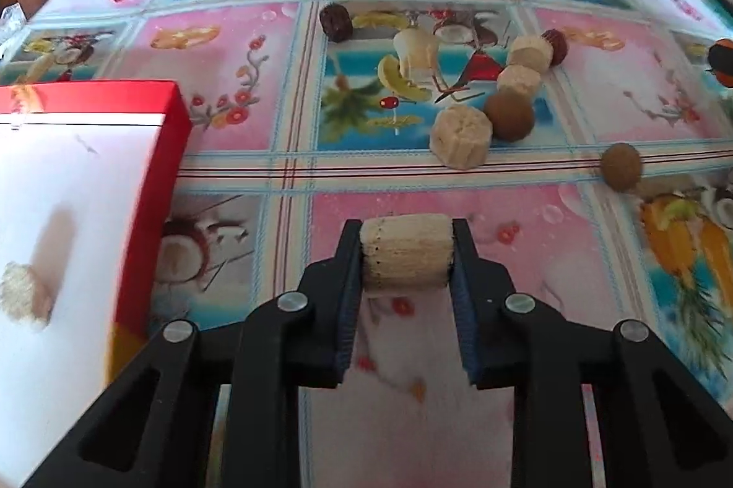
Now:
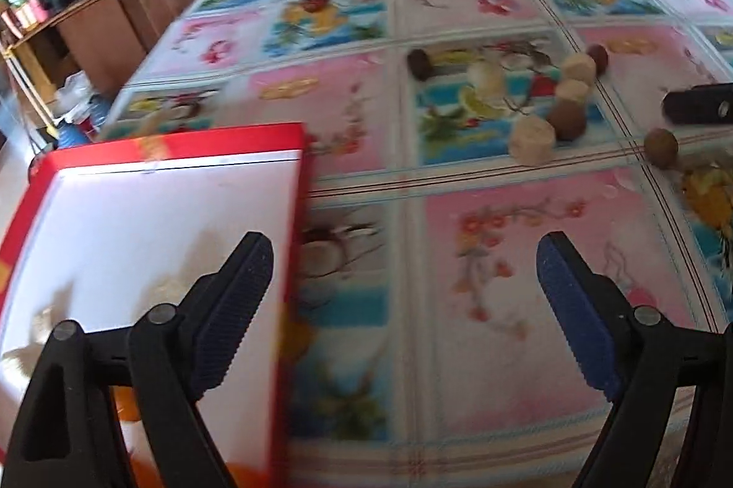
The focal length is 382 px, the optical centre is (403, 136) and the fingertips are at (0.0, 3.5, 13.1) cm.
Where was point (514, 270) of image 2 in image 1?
[416, 308]
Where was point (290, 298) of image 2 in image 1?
[128, 309]
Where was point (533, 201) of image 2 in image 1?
[453, 217]
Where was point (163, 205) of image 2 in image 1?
[27, 168]
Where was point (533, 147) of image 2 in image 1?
[462, 144]
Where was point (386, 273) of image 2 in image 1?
[251, 291]
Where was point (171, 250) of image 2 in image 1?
[25, 227]
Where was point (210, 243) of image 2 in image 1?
[62, 223]
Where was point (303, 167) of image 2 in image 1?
[165, 137]
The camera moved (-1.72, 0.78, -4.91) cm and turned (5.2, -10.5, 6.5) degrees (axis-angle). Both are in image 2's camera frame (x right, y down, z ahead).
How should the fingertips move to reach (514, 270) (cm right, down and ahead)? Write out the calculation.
Same point in image 1: (416, 308)
Lens distortion: small
Without the rotation = (416, 308) rotated by (-5.2, 10.5, -6.5) degrees = (513, 350)
Parallax in y = 350 - 270 = 80 px
Pixels from centre = 350 - 136 = 214 px
Depth = (focal length · move down - pixels from centre · move ahead) / parallax = (382 · 0.78 - 214 · (-4.91)) / 80 = (297.96 - (-1050.74)) / 80 = 1348.7 / 80 = 16.9 cm
Right of the camera ≈ 5.3 cm
Down from the camera ≈ 6.4 cm
Offset = (right, down, depth) - fingertips = (5.3, 6.4, 16.9) - (0.0, 3.5, 13.1) = (5.3, 2.9, 3.8) cm
Between the fingers? no
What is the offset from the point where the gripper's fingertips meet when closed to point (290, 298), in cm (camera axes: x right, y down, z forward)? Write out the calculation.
Same point in image 1: (128, 309)
Lens distortion: too large to triangulate
Depth by eye ≈ 15.4 cm
Right of the camera ≈ -5.0 cm
Down from the camera ≈ 7.2 cm
Offset = (right, down, depth) - fingertips = (-5.0, 7.2, 15.4) - (0.0, 3.5, 13.1) = (-5.0, 3.7, 2.3) cm
Between the fingers? no
